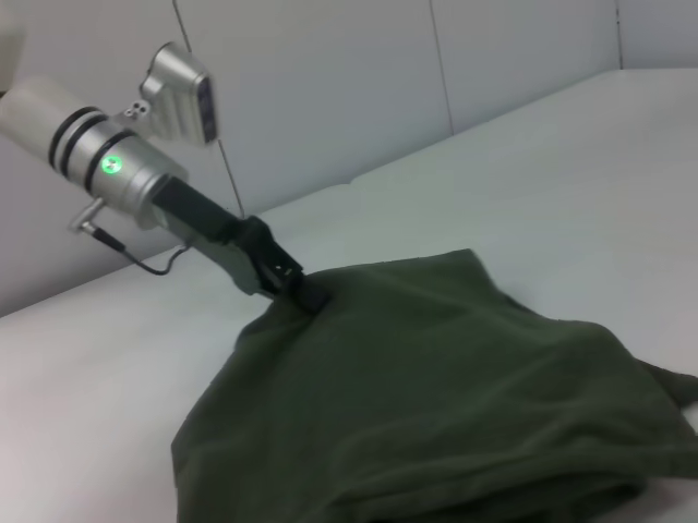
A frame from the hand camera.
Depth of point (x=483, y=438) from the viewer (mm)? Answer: About 351 mm.
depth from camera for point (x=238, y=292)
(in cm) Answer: About 67.6 cm.
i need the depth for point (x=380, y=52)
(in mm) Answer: About 978 mm.
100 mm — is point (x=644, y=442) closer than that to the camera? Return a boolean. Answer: False
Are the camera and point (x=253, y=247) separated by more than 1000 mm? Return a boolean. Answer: False
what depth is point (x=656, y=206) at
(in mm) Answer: About 618 mm.
